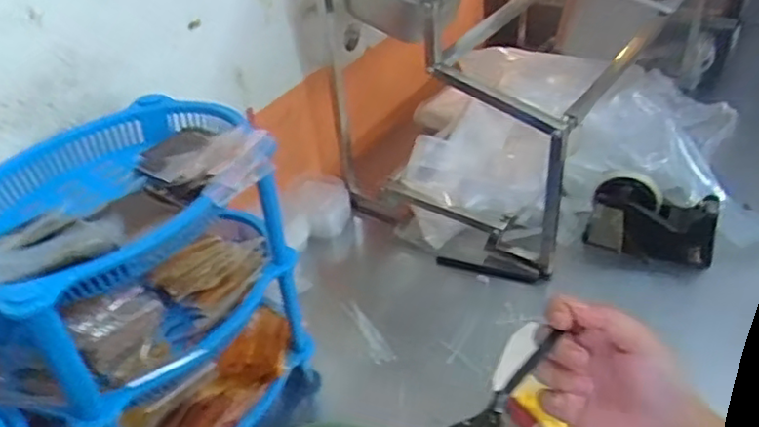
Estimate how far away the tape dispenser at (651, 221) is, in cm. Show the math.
Opposite edges: (592, 203), (715, 238)
Physical size ≈ 17.1 cm
Size in the image = √((715 - 592)² + (238 - 203)²) = 128 px
Focal length ≈ 660 px
Distance = focal length × physical size / size in the image = 660 × 17.1 / 128 = 88.2 cm
